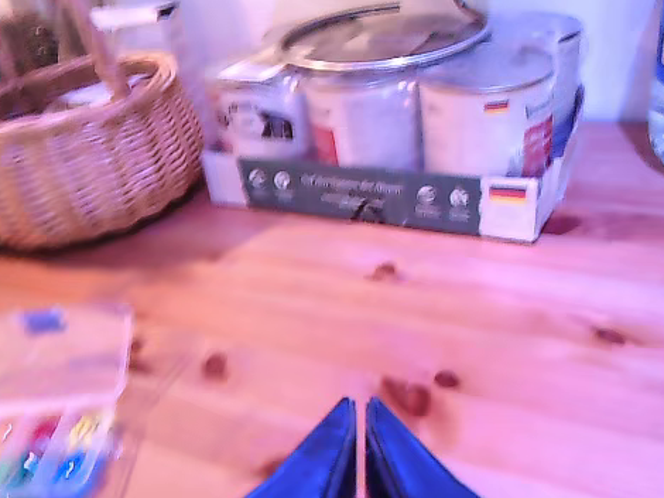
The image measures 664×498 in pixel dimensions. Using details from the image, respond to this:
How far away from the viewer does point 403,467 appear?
0.097 meters

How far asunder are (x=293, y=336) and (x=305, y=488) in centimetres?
34.2

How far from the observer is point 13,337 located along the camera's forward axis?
17.77 inches

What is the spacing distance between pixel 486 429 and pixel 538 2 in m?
0.454

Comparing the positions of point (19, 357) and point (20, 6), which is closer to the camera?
point (19, 357)

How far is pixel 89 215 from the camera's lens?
1.808 ft

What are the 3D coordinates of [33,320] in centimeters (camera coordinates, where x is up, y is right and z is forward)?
(-4.8, -19.8, 43.0)

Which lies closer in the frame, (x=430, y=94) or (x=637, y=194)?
(x=430, y=94)

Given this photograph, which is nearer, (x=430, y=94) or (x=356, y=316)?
(x=356, y=316)

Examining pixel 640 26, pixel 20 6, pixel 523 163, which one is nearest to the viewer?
pixel 523 163

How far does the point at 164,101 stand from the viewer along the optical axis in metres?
0.576

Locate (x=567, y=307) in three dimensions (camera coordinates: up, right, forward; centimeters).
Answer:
(-3.9, 15.5, 41.6)

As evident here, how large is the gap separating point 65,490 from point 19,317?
0.148 meters

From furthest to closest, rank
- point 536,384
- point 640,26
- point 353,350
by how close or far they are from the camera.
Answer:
point 640,26 → point 353,350 → point 536,384

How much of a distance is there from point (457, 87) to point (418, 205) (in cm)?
9.8

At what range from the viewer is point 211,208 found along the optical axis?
0.610 metres

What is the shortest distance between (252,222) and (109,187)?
12.2 centimetres

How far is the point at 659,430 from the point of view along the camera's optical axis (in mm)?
323

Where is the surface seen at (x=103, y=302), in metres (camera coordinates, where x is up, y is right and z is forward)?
(-0.041, -0.176, 0.499)

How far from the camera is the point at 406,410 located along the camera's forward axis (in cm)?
35.9

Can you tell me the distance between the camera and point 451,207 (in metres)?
0.500

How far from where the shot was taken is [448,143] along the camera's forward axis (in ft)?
1.576

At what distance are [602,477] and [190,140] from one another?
45.5cm
